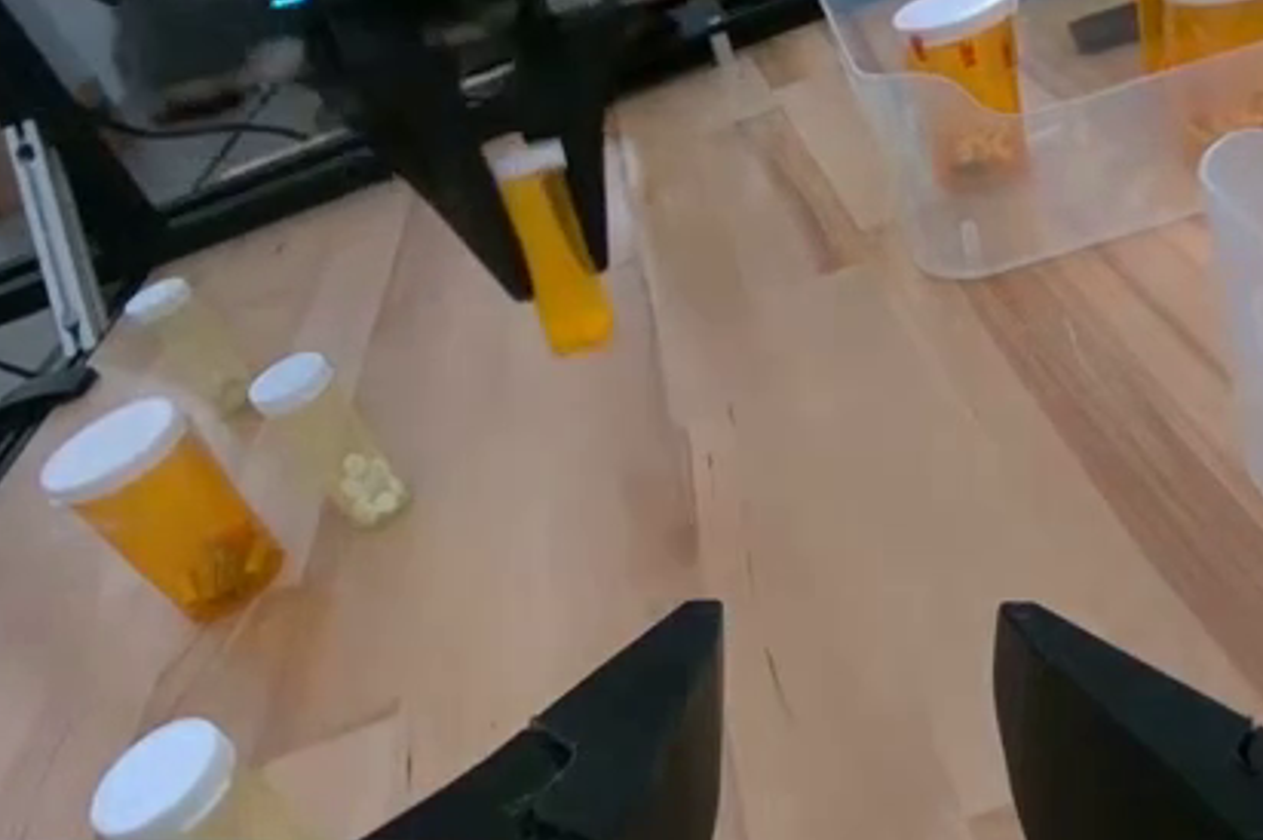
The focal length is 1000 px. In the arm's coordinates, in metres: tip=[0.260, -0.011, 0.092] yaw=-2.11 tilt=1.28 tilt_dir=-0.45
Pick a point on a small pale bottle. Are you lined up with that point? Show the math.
Small pale bottle: pixel (298, 397)
Where the gripper would land, going straight down: below the picture
Offset right in the picture: about -0.186 m
Offset up in the picture: about 0.193 m
Picture right, in the arm's axes = (cos(yaw), sin(yaw)) = (cos(-2.11), sin(-2.11)) = (-0.513, -0.858)
Picture up, in the arm's axes = (-sin(yaw), cos(yaw)) = (0.858, -0.513)
Move = offset right * picture right + offset up * picture up = -0.186 * (-0.513, -0.858) + 0.193 * (0.858, -0.513) = (0.261, 0.061) m
Target = tip + move = (0.260, -0.011) + (0.261, 0.061) = (0.521, 0.050) m
Length of the move = sqrt(0.261^2 + 0.061^2) = 0.268 m
Lined up (within 0.02 m)? 0.268 >= 0.02, so no
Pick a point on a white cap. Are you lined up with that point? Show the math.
White cap: pixel (160, 789)
Where the gripper would land, going straight down: below the picture
Offset right in the picture: about -0.151 m
Offset up in the picture: about 0.039 m
Picture right, in the arm's axes = (cos(yaw), sin(yaw)) = (cos(-2.11), sin(-2.11)) = (-0.513, -0.858)
Picture up, in the arm's axes = (-sin(yaw), cos(yaw)) = (0.858, -0.513)
Move = offset right * picture right + offset up * picture up = -0.151 * (-0.513, -0.858) + 0.039 * (0.858, -0.513) = (0.111, 0.110) m
Target = tip + move = (0.260, -0.011) + (0.111, 0.110) = (0.371, 0.099) m
Length of the move = sqrt(0.111^2 + 0.110^2) = 0.156 m
Lined up (within 0.02 m)? 0.156 >= 0.02, so no
